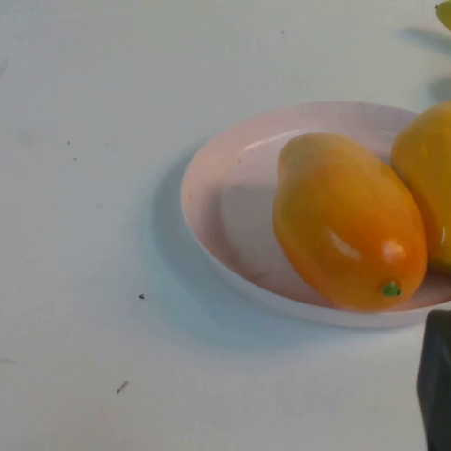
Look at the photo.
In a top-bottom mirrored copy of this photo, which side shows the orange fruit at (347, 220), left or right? right
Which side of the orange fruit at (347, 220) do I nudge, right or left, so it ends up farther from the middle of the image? left
